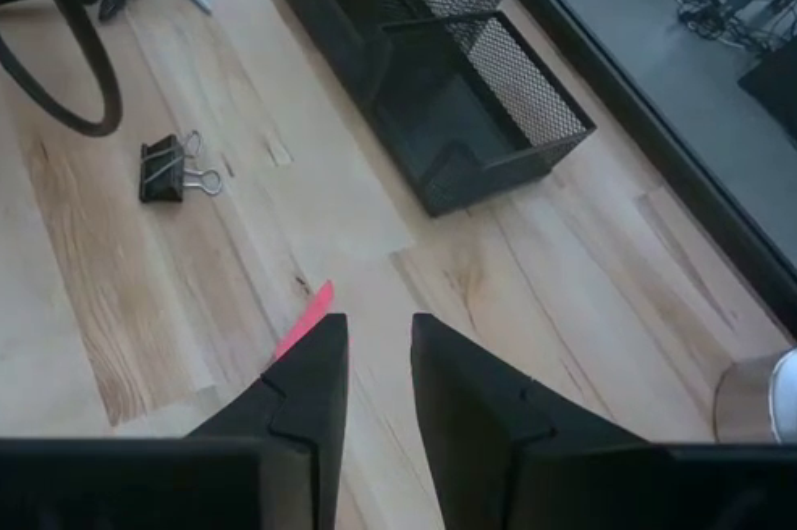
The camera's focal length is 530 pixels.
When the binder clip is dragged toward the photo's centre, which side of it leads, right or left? right
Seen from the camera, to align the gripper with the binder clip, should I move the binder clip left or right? right
